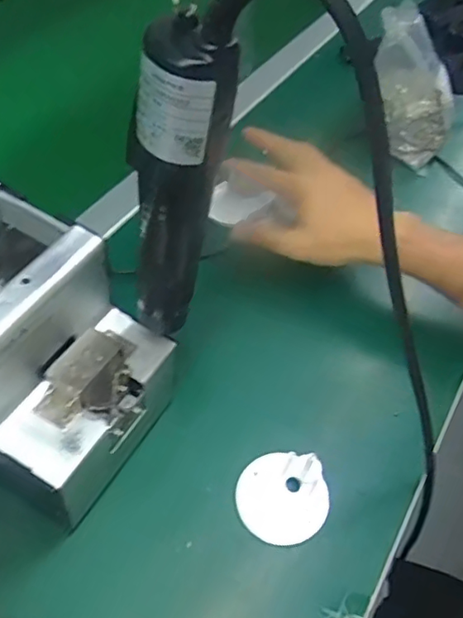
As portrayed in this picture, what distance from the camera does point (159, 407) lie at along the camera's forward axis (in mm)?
431

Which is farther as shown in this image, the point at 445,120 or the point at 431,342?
the point at 445,120

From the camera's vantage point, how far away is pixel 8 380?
344 mm

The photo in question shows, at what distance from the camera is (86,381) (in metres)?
0.334

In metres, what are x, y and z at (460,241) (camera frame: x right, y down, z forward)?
(0.186, -0.055, 0.464)

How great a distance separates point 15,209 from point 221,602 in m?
0.389

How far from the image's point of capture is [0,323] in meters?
0.299

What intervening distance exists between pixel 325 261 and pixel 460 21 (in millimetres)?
602

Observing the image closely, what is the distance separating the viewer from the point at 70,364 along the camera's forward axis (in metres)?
0.336

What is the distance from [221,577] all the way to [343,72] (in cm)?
69.9

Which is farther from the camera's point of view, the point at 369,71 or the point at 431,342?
the point at 431,342

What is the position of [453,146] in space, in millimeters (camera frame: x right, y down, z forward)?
(272, -199, 707)

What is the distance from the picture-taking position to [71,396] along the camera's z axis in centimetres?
33.0

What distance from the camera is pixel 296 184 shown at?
50.9cm

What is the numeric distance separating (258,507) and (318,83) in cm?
69.4

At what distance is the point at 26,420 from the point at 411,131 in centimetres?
53.0

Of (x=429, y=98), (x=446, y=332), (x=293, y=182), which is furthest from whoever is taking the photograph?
(x=429, y=98)

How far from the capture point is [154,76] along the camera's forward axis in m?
0.216

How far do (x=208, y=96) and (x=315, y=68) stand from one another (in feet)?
2.338

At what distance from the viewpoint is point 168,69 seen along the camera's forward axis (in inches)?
8.26

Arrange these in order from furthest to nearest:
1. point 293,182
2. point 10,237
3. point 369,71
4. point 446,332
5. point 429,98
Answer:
1. point 429,98
2. point 446,332
3. point 293,182
4. point 10,237
5. point 369,71

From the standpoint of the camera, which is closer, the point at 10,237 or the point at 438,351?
the point at 10,237

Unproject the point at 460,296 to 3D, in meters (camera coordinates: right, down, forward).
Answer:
(0.191, -0.010, 0.475)
